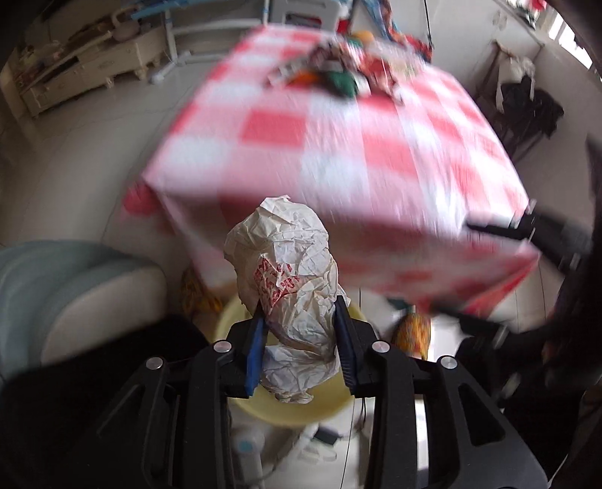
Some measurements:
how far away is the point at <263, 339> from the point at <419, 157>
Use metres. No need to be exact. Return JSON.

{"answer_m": 0.23}

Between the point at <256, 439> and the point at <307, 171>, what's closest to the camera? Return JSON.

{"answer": "point at <307, 171>"}

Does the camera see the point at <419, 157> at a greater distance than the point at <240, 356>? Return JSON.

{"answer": true}

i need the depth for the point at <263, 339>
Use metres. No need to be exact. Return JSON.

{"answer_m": 0.10}

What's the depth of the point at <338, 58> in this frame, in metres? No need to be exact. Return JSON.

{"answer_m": 0.20}

